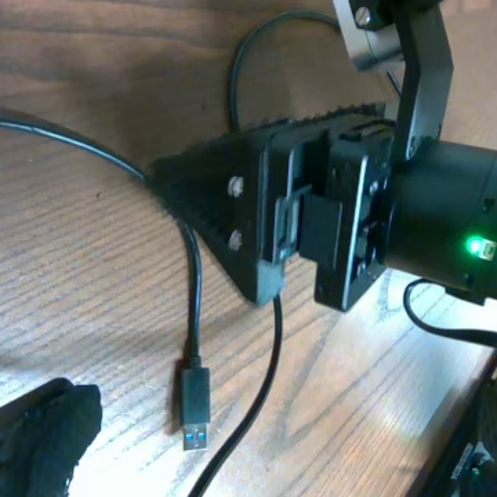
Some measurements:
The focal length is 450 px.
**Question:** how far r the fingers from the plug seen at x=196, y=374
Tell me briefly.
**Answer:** The straight-line distance between the gripper tips and the plug seen at x=196, y=374 is 0.142 m.

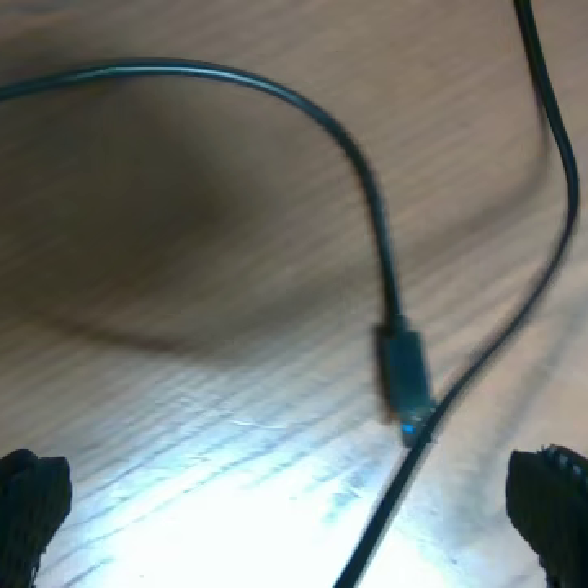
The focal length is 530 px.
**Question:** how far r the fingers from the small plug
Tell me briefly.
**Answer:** The straight-line distance between the gripper tips and the small plug is 0.107 m.

